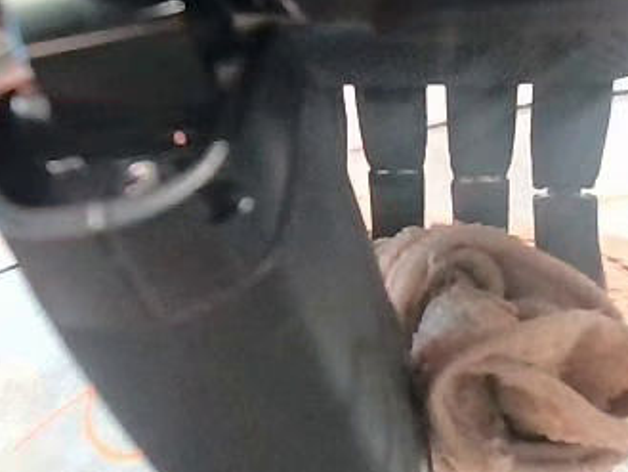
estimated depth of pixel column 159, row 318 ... 6.5cm
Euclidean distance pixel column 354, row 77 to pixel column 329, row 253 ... 2.2cm
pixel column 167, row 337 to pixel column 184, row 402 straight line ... 1.0cm
